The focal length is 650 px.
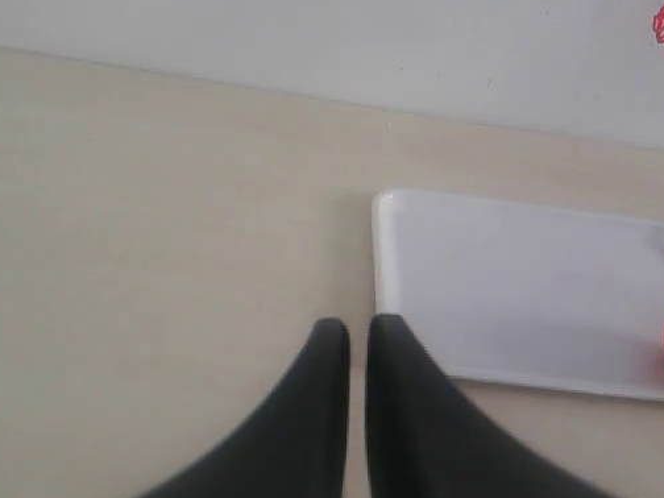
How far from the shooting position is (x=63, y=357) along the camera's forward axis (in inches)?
13.66

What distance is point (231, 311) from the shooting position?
1.280 feet

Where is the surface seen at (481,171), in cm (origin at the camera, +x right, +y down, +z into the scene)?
(13.5, -7.0, 57.8)

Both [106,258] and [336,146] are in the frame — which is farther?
[336,146]

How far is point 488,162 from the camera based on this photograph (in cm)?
59.6

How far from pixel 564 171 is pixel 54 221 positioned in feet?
1.43

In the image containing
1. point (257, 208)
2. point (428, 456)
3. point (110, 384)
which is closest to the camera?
point (428, 456)

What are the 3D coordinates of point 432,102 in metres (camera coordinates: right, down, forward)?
(0.102, -0.149, 0.648)

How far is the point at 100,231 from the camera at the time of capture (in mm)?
436

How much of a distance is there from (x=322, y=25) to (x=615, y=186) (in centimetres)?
31.2

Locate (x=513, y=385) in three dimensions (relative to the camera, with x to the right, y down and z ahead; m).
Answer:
(0.103, 0.078, 0.371)

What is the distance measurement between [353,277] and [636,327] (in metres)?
0.19

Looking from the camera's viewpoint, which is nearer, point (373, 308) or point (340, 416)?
point (340, 416)

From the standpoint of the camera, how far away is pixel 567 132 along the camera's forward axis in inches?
26.06

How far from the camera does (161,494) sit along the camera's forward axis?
0.06 meters

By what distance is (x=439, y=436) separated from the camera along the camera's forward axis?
0.250 feet

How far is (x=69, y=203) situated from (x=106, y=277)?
0.09m

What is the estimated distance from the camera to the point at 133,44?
0.63 metres

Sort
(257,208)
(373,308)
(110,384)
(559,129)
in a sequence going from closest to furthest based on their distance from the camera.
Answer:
(110,384) < (373,308) < (257,208) < (559,129)

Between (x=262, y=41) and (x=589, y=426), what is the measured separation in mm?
446

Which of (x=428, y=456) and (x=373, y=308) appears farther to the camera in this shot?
(x=373, y=308)

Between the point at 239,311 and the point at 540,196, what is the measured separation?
11.80 inches

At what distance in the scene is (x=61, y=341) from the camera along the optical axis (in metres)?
0.35
